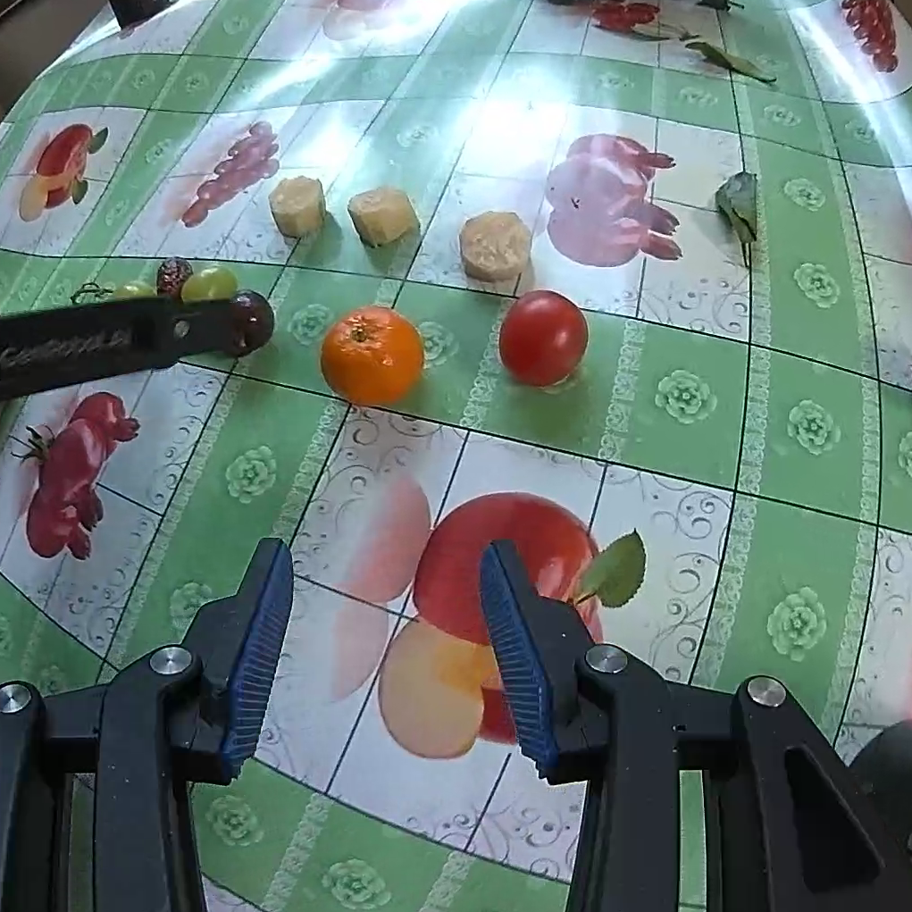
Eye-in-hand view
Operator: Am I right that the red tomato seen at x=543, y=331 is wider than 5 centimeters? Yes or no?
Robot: no
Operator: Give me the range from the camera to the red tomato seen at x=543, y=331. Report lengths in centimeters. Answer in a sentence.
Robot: From where the picture was taken, the red tomato seen at x=543, y=331 is about 17.3 centimeters away.
